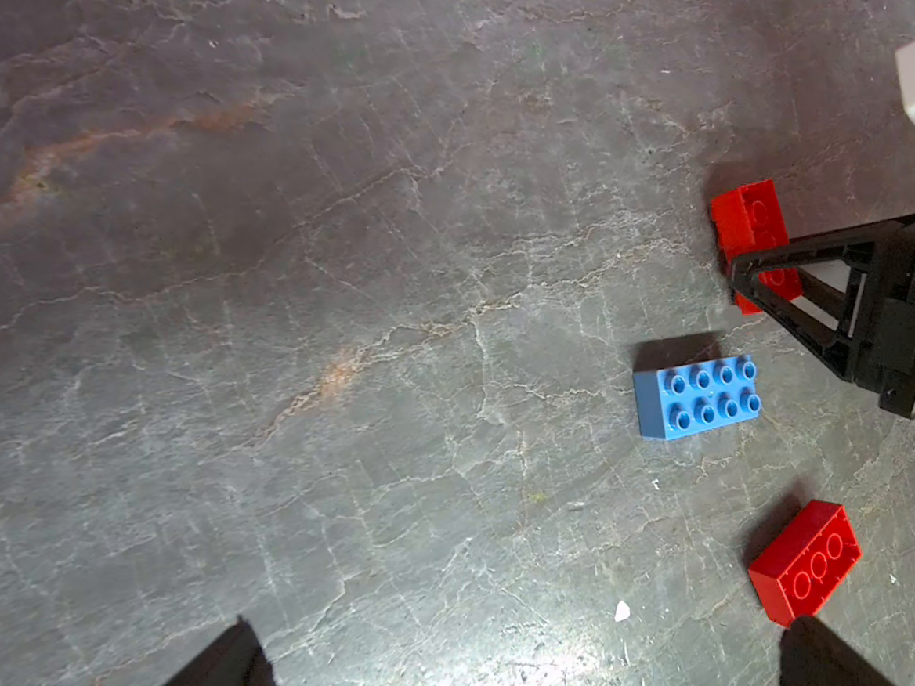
> left or right of the gripper, the red lego brick located at (803, 568)?
right
> How long is a straight line from the fingertips to the studs-up blue brick located at (693, 398)? No need to be exact.
0.19 m
> How far should I advance the hand so its fingertips are level with the red lego brick located at (803, 568)? No need to be exact.
0.14 m
